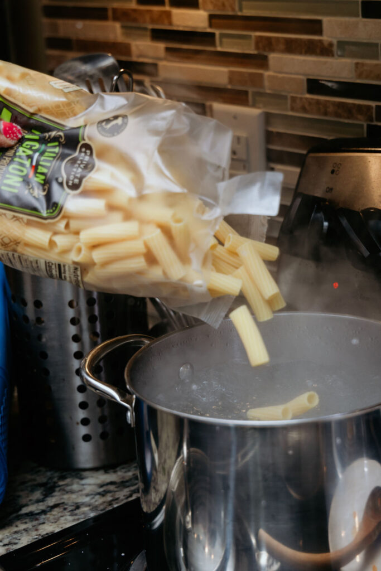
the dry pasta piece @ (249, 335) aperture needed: 14 mm
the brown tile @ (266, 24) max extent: 104 mm
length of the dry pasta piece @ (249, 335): 44 mm
